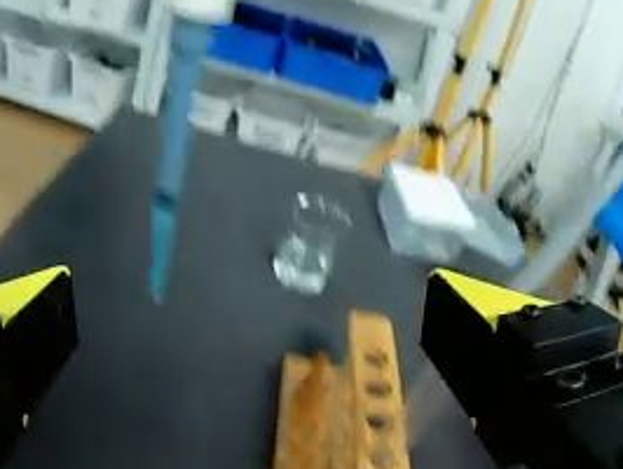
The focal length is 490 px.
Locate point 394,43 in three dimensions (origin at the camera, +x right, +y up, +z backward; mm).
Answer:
(426, 919, -2285)

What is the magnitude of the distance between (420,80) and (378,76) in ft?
2.008

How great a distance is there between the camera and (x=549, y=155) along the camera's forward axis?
8.684ft

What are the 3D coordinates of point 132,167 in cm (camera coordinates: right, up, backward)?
(-23.7, 8.3, -62.3)

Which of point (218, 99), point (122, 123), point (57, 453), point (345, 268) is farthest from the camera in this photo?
point (218, 99)

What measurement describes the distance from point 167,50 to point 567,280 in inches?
87.69

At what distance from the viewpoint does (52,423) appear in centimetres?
31.5

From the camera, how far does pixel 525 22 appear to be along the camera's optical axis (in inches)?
87.05

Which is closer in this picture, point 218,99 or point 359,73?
point 359,73

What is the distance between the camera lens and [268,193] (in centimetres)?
68.7

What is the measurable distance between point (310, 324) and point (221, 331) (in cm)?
9.4

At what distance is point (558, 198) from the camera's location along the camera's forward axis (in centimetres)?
280.1

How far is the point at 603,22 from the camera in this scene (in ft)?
7.280

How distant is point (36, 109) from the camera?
2.041 metres

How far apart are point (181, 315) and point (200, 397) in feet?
0.313

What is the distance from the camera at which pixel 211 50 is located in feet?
5.702

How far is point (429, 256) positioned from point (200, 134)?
399 millimetres

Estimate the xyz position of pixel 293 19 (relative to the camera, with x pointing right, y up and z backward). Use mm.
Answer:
(-71, 985, -2133)

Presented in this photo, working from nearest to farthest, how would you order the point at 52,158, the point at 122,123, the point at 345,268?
the point at 345,268 → the point at 122,123 → the point at 52,158

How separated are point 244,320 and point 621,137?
2.340 m

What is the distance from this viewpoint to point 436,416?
1.467ft

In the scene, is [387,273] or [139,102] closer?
[387,273]

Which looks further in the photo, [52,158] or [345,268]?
[52,158]
